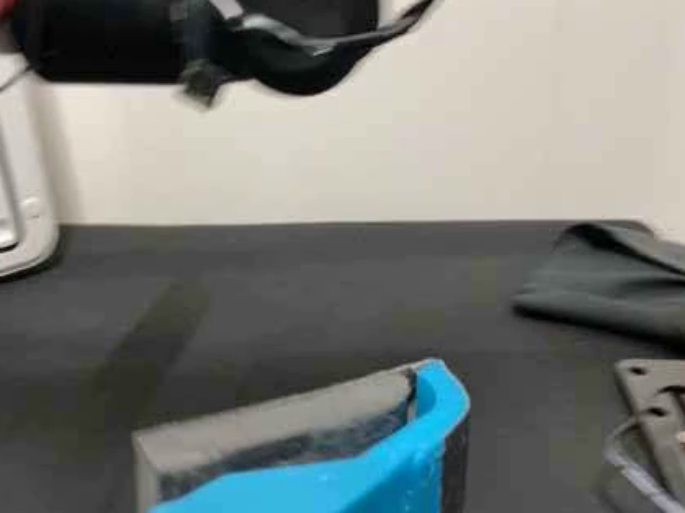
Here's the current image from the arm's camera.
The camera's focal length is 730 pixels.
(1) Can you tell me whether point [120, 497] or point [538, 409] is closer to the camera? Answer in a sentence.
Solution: Point [120, 497] is nearer the lens.
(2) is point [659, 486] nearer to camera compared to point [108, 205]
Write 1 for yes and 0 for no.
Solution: 1
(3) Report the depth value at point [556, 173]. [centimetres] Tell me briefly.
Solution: Looks like 72.6 centimeters.
